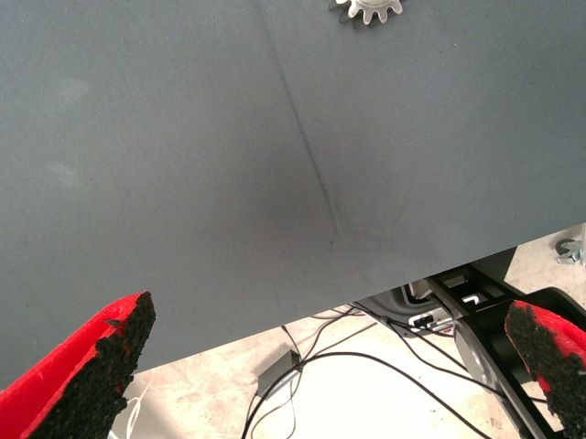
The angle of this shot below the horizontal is 66°.
